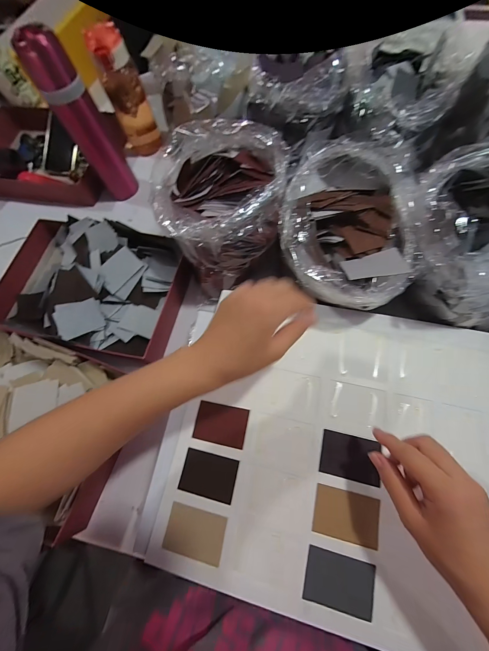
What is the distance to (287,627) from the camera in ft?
0.95

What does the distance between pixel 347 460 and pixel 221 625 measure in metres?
0.21

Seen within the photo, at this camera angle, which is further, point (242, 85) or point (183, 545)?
point (242, 85)

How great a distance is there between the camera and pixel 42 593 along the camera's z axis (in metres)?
0.97

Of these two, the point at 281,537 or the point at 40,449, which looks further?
the point at 281,537

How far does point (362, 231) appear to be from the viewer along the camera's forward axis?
1.169 feet

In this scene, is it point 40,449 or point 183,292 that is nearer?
point 40,449

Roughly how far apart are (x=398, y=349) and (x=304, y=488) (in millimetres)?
212

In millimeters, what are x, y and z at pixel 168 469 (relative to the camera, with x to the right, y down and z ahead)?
(-94, 180, 339)

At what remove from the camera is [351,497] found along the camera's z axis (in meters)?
0.30

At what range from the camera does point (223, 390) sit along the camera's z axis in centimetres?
36.4

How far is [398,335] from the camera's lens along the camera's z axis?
14.38 inches

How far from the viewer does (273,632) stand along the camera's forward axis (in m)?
0.28

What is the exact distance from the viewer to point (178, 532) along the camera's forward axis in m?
0.31

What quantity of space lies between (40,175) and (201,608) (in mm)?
795

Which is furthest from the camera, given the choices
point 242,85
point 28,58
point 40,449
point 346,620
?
point 242,85

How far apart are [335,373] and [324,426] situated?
0.224 ft

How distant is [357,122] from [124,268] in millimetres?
450

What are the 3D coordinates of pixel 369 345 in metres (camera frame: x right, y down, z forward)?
(0.166, 0.027, 0.361)

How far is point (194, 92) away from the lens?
0.50 metres

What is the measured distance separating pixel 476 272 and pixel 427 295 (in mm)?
62

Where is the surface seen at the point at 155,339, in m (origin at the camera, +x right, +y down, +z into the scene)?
(-0.132, 0.021, 0.401)

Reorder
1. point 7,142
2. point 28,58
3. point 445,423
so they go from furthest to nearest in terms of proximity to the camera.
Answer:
point 7,142 > point 28,58 > point 445,423
